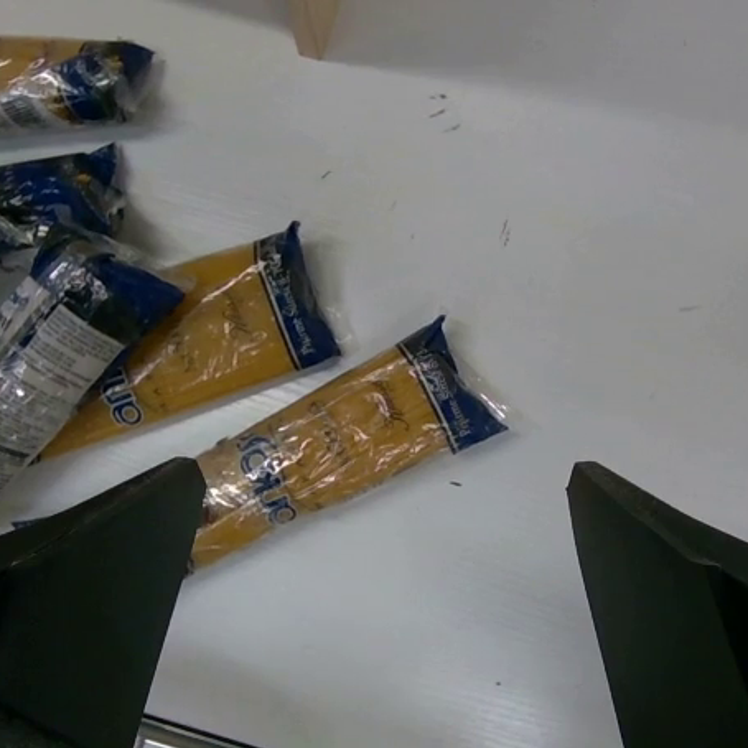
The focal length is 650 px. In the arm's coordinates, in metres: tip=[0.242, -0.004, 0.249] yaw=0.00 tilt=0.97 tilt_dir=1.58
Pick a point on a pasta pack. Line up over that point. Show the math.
Pasta pack: at (399, 411)
Going straight down, the gripper lands at: (405, 464)
Error right in the picture ≈ -0.004 m
Error up in the picture ≈ 0.029 m
Picture right, in the arm's axes = (cos(yaw), sin(yaw)) = (cos(0.00), sin(0.00)) = (1.000, 0.000)
Picture up, in the arm's axes = (-sin(yaw), cos(yaw)) = (0.000, 1.000)
Move = error right * picture right + error up * picture up = -0.004 * (1.000, 0.000) + 0.029 * (0.000, 1.000) = (-0.004, 0.029) m
Goal = tip + move = (0.242, -0.004) + (-0.004, 0.029) = (0.238, 0.025) m
Distance to move = sqrt((-0.004)^2 + 0.029^2) = 0.029 m
Already lined up (within 0.02 m)? 0.029 >= 0.02, so no
